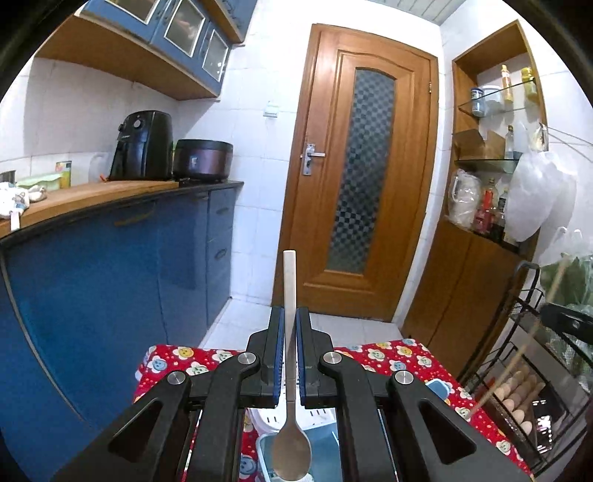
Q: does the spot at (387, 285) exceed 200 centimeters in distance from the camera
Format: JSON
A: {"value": false}
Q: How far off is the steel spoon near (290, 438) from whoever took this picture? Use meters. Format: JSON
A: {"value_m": 0.096}
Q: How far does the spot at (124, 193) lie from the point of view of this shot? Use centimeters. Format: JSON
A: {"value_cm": 40.3}
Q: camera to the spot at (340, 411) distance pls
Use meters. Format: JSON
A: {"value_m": 0.060}
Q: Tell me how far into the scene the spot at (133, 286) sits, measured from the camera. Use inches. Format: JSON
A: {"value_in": 20.1}
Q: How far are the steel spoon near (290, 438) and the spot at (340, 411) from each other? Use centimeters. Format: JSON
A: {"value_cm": 6.4}
